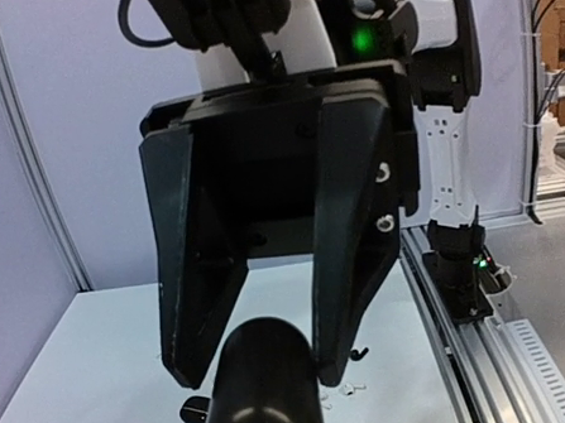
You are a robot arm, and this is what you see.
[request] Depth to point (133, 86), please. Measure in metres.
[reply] ~0.757 m
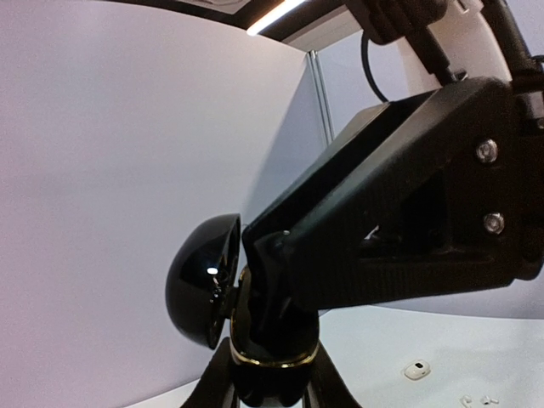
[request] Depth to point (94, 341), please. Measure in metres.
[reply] ~0.467 m
